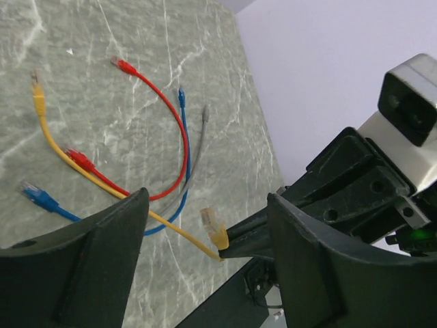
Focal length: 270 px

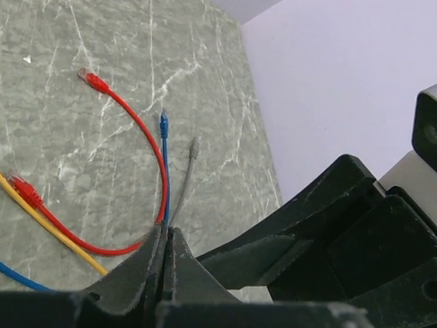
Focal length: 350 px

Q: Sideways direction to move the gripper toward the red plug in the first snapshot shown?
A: left
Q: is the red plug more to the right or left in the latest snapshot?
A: left
